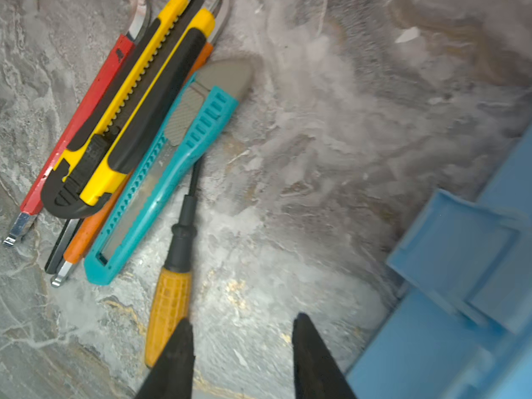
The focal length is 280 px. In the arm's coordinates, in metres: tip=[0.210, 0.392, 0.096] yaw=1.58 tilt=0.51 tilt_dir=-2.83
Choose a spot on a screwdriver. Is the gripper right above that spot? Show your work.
Screwdriver: at (174, 288)
Going straight down, the gripper lands at: (256, 260)
Error right in the image ≈ -0.046 m
Error up in the image ≈ -0.012 m
Image right, in the arm's axes = (cos(yaw), sin(yaw)) = (cos(1.58), sin(1.58)) = (-0.009, 1.000)
Image up, in the arm's axes = (-sin(yaw), cos(yaw)) = (-1.000, -0.009)
Move = error right × image right + error up × image up = -0.046 × (-0.009, 1.000) + (-0.012) × (-1.000, -0.009) = (0.012, -0.046) m
New position = tip + move = (0.210, 0.392) + (0.012, -0.046) = (0.222, 0.346) m
Length of the move = √(0.012² + (-0.046)²) = 0.048 m
Lined up (within 0.02 m)? 0.048 ≥ 0.02, so no
